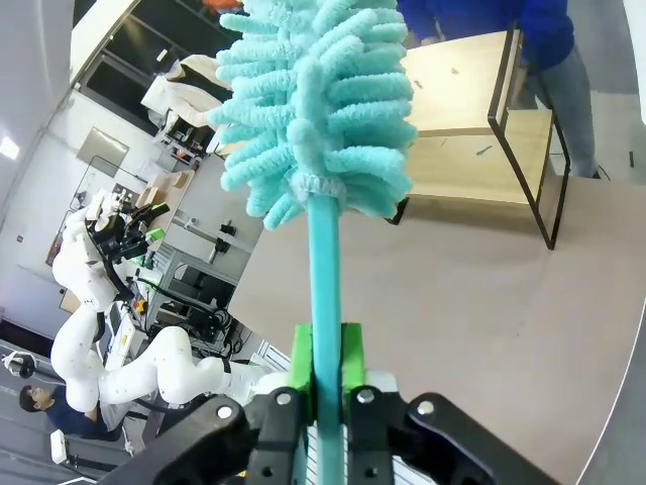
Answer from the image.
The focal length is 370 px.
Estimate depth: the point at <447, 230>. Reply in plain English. Its depth is about 78.0 cm.
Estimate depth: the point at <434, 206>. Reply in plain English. Its depth is about 83.1 cm.
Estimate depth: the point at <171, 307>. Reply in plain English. Its depth is about 260.4 cm.
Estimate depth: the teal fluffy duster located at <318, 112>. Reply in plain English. Its depth is about 10.9 cm.
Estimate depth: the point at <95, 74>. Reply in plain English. Its depth is about 519.4 cm.
